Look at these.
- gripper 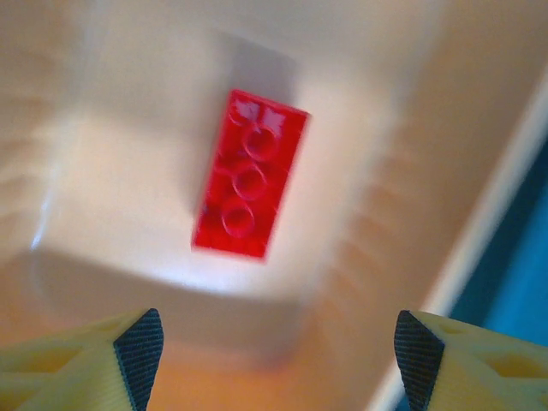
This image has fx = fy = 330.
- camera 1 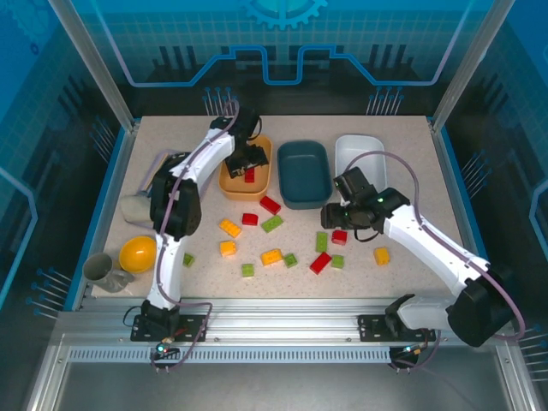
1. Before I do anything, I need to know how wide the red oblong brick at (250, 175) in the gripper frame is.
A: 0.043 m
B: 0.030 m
B: 0.030 m
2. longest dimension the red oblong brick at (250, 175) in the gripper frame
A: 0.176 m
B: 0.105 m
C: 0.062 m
C: 0.062 m
